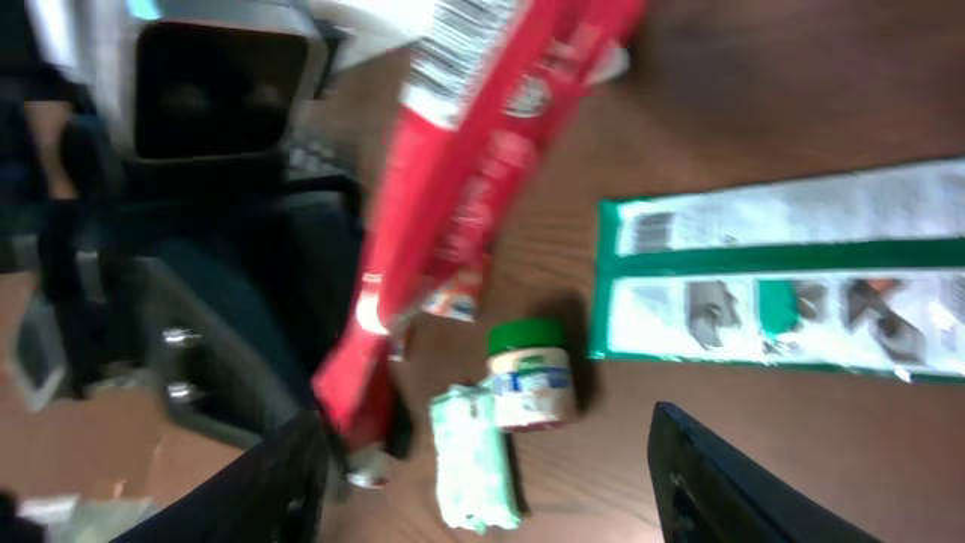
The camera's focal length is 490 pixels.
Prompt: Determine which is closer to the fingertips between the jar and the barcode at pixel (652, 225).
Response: jar

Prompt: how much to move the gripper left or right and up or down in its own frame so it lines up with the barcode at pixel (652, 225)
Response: 0.140 m to the right, 0.062 m down

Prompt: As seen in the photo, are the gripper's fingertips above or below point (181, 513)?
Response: above

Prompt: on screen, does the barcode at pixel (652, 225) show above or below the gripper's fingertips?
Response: above

